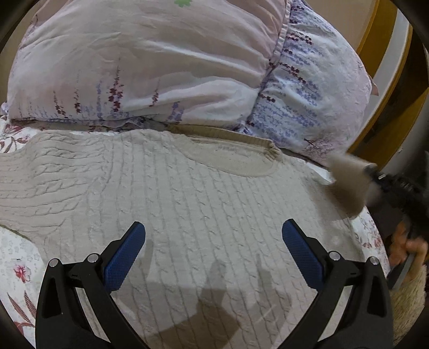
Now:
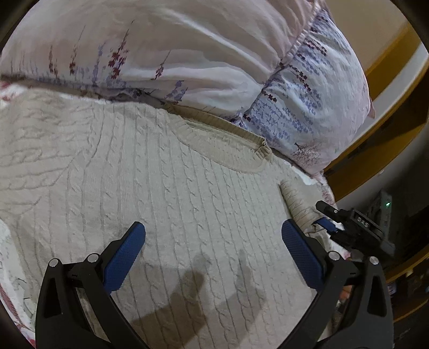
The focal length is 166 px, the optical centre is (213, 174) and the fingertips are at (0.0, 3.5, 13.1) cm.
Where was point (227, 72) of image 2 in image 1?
[219, 85]
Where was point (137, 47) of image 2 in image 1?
[130, 79]
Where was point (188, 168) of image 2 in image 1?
[196, 181]
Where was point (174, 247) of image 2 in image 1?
[187, 253]
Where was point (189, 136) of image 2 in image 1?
[195, 151]
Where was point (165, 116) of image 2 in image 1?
[169, 137]
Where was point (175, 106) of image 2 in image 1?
[178, 126]
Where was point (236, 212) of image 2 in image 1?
[249, 215]
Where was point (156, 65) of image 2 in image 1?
[151, 92]
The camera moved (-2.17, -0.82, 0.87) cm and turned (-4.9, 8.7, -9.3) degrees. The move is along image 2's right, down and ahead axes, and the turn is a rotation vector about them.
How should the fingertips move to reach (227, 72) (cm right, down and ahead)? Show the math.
Match in image 1: (219, 85)
Lens distortion: noticeable, but triangulation still works here
With the camera's turn undone = (219, 85) rotated by (4.9, -8.7, 9.3) degrees = (210, 66)
Disparity in x = 210 - 227 = -17 px
Pixels from centre = 210 - 213 = -3 px
Depth = (focal length * move right - pixels from centre * move ahead) / disparity = (166 * (-2.17) - (-3) * 0.87) / (-17) = (-360.22 - (-2.61)) / (-17) = -357.61 / (-17) = 21.0 cm
Right of the camera ≈ 2.0 cm
Down from the camera ≈ -15.0 cm
From the fingertips = (right, down, depth) - fingertips = (2.0, -15.0, 21.0) - (0.0, 3.5, 13.1) = (2.0, -18.5, 7.9) cm
Between the fingers? no
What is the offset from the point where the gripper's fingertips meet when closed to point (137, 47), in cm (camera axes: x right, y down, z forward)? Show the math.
Match in image 1: (130, 79)
Lens distortion: too large to triangulate
Depth ≈ 13.0 cm
Right of the camera ≈ -8.6 cm
Down from the camera ≈ -14.3 cm
From the fingertips = (right, down, depth) - fingertips = (-8.6, -14.3, 13.0) - (0.0, 3.5, 13.1) = (-8.6, -17.8, -0.1) cm
Between the fingers? no
